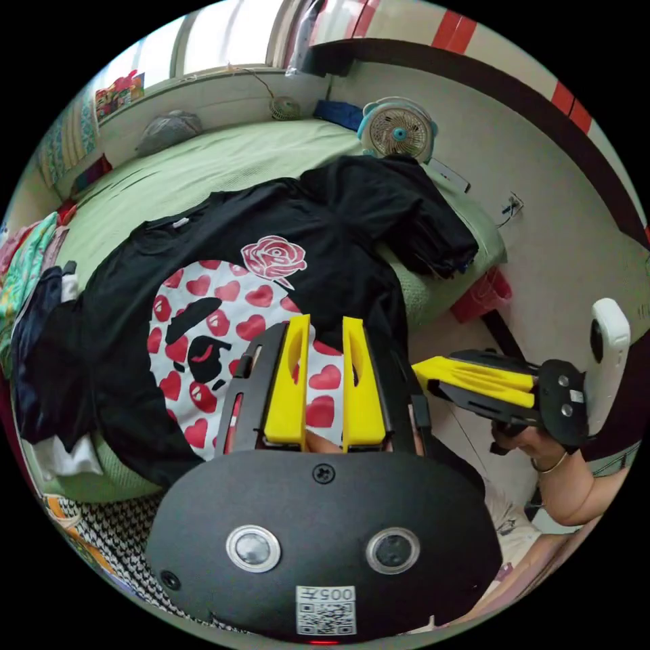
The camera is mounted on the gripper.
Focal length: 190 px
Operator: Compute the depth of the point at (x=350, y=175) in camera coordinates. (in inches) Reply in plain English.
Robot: The camera is 12.6 inches from the point at (x=350, y=175).
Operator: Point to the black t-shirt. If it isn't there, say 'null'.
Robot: (x=223, y=270)
